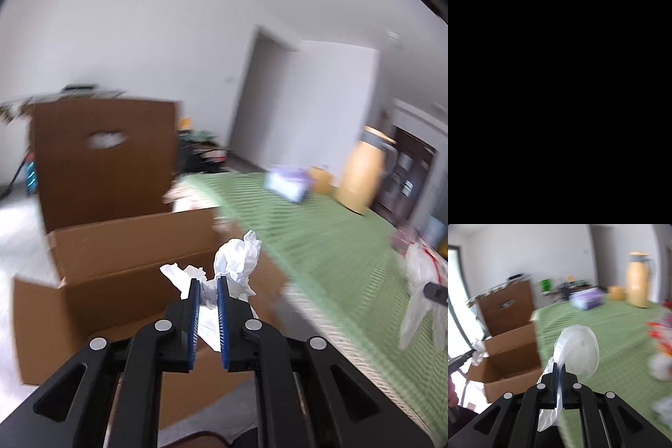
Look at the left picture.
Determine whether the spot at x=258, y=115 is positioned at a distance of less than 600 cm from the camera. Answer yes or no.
Yes.
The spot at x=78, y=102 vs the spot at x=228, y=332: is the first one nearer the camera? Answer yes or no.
No.
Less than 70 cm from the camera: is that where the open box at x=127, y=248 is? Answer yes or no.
Yes.
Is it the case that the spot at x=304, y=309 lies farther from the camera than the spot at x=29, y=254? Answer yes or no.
No.
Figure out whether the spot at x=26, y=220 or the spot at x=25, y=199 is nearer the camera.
The spot at x=26, y=220.
